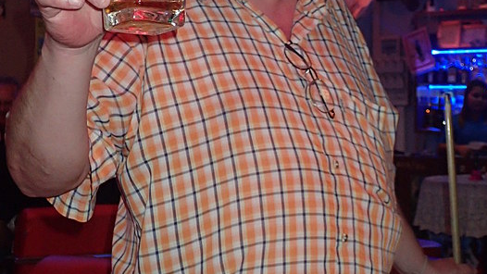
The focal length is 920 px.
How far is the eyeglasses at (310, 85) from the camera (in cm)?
127.7
